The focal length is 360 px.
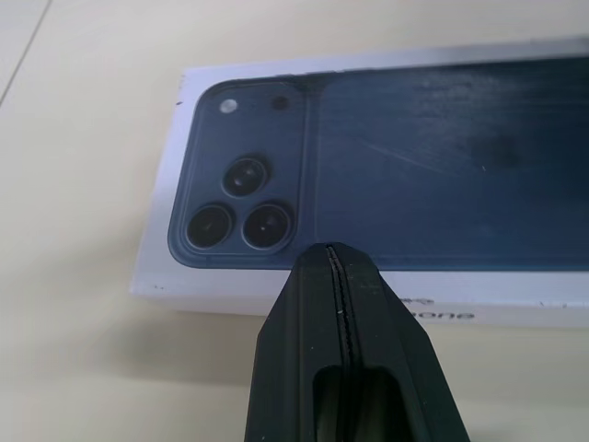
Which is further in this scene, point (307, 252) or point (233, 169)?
point (233, 169)

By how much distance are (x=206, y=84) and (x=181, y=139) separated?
0.086ft

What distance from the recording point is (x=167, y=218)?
120 millimetres

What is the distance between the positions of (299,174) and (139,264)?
2.29 inches

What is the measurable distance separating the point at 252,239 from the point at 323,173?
3.1 cm

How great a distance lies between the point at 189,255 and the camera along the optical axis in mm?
113

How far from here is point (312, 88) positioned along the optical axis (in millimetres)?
132

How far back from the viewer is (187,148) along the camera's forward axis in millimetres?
132

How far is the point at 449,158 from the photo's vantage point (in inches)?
4.38

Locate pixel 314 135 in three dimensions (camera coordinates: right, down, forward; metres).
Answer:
(0.007, -0.030, 0.124)

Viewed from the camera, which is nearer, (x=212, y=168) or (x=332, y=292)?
(x=332, y=292)

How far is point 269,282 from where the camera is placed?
10.5cm

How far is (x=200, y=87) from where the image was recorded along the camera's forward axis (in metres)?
0.14

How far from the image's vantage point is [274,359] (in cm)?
6.1

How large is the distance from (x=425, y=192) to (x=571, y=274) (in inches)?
1.65

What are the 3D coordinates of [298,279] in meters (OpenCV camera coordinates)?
(0.001, 0.012, 0.075)

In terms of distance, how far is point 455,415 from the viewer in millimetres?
53

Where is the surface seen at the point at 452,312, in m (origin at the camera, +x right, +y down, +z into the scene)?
(0.044, 0.025, 0.100)

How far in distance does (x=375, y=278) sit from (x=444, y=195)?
46 millimetres

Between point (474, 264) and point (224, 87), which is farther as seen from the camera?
point (224, 87)
